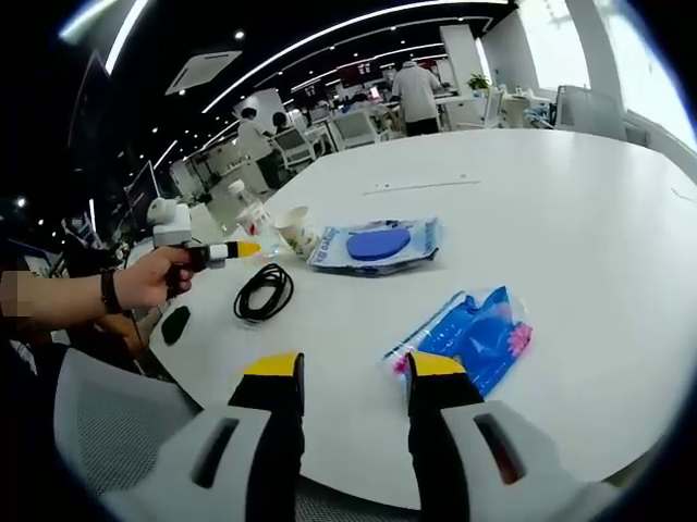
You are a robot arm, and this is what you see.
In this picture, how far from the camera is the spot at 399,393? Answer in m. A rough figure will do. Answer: The spot at 399,393 lies at roughly 0.19 m from the camera.
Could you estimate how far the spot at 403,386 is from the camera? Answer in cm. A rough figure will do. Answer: The spot at 403,386 appears at a camera distance of 19 cm.
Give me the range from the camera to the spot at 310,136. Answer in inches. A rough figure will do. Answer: The depth of the spot at 310,136 is 111 in.
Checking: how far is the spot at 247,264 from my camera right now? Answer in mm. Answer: The camera sees the spot at 247,264 at a depth of 491 mm.
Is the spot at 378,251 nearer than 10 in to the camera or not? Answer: no
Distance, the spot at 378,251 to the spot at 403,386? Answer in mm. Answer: The spot at 378,251 and the spot at 403,386 are 205 mm apart.
